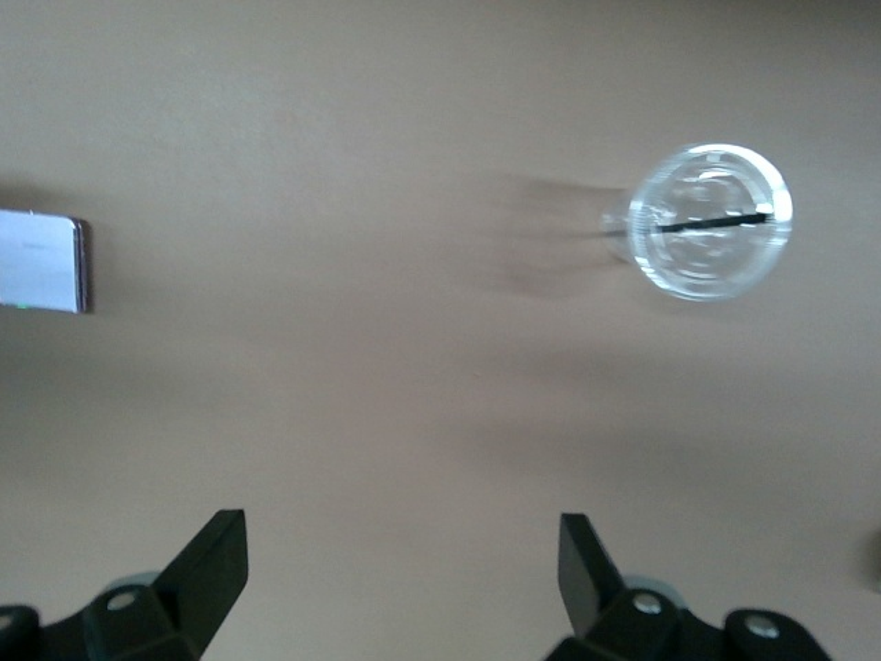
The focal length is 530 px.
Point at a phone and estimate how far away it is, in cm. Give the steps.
Location: (44, 248)
Edge pixels: (46, 215), (46, 309)
Span in pixels = 309 - 215 = 94 px
Physical span ≈ 8.4 cm
Depth = focal length · physical span / span in pixels = 530 · 8.4 / 94 = 47.4 cm
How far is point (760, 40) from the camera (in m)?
0.44
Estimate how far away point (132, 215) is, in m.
0.48
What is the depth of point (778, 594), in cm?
54.0
